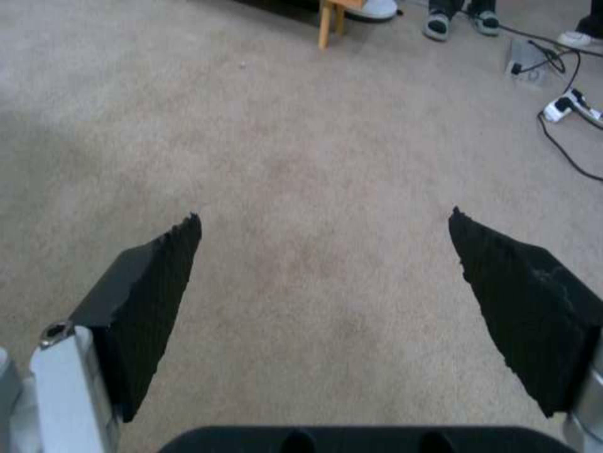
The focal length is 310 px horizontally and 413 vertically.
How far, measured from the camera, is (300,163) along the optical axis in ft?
2.59

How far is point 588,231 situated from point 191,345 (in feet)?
2.99

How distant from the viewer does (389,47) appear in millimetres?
1308

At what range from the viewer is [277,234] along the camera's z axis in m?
0.64

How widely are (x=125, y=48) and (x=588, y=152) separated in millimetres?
1555

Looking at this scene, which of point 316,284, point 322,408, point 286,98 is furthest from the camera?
point 286,98

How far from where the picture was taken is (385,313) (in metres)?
0.56

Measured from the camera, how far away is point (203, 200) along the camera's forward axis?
679mm

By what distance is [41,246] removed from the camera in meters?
0.58

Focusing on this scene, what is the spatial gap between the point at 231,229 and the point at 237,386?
0.25 metres

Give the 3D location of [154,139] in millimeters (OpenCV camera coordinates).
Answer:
(-380, -171, 793)

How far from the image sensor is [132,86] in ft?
3.08

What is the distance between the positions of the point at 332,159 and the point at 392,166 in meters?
0.16

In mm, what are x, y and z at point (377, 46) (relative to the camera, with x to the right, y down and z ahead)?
(328, -581, 1305)

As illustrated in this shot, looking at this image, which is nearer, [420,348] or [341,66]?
[420,348]

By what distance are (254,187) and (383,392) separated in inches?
16.93

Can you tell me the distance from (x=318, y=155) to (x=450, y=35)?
1096 mm

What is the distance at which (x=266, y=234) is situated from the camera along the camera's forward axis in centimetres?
64.1

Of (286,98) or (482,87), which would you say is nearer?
(286,98)

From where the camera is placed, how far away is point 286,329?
0.52 m

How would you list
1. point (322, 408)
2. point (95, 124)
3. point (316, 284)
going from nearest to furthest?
point (322, 408)
point (316, 284)
point (95, 124)

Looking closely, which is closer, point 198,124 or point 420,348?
point 420,348

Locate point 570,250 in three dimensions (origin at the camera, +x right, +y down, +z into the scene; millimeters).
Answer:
(616, 39, 695)
